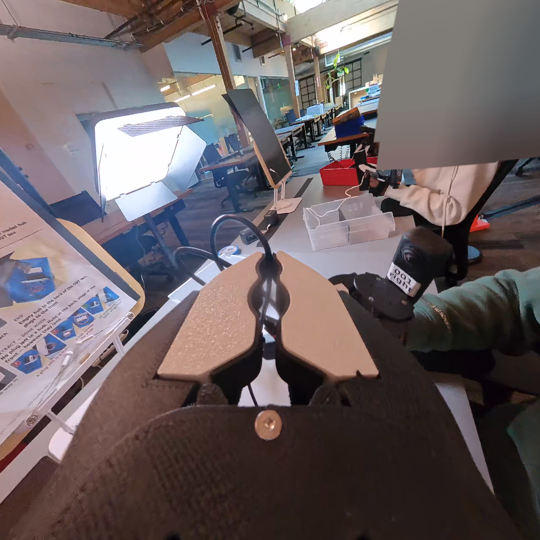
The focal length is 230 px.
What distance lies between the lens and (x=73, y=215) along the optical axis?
2.074 metres

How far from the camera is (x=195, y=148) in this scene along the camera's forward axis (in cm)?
60.1

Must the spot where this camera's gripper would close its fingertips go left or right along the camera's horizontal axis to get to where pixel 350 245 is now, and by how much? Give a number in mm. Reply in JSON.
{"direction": "right", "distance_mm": 284}

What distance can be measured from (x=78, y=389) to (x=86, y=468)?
1.983m

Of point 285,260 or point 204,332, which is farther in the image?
point 285,260

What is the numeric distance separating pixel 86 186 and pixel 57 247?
4.989 meters

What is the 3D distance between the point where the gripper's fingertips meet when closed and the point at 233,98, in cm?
113.4

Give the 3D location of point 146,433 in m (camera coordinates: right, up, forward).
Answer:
(-0.026, -0.035, 0.048)

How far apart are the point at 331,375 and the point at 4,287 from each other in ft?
1.613

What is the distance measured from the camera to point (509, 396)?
427 mm

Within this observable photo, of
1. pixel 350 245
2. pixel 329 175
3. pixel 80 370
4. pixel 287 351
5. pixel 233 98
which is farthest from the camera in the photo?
pixel 329 175

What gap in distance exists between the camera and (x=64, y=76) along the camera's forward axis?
3.768 metres

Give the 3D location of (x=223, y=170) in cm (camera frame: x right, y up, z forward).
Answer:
(-73.1, 157.1, 355.9)

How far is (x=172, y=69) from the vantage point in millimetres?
4970

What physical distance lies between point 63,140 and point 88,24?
2.142 m

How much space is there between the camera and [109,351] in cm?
159.3

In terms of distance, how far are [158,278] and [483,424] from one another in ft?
8.633

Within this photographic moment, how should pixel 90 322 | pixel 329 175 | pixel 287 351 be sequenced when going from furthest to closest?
1. pixel 329 175
2. pixel 90 322
3. pixel 287 351

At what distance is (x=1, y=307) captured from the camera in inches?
12.88

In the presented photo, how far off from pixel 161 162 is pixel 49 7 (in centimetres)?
561.7

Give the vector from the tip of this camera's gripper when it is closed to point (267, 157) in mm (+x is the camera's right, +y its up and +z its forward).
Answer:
(-11, 546, 970)

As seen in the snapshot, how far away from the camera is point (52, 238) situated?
0.399m

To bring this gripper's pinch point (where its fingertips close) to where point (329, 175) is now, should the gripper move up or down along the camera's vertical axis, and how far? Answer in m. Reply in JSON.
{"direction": "up", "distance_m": 0.572}

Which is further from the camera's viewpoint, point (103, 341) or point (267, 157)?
point (267, 157)

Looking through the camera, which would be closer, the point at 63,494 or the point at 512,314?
the point at 63,494

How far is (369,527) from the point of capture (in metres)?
0.037

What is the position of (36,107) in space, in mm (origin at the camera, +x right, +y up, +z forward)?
(-3614, 2525, 3509)
